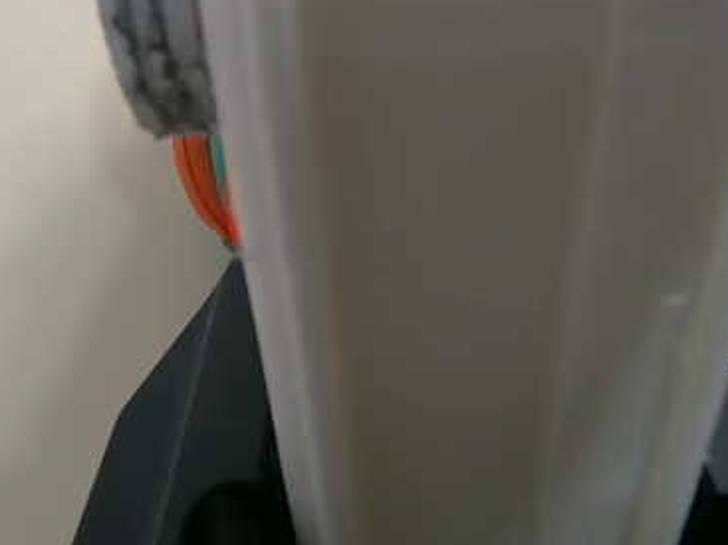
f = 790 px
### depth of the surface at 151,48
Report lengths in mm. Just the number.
60

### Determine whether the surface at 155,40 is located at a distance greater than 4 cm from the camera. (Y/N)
Y.

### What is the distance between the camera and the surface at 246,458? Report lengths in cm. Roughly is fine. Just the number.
6

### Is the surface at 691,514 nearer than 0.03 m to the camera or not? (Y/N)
N.

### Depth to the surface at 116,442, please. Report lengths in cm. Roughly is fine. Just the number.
6

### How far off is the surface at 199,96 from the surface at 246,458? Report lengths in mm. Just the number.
29

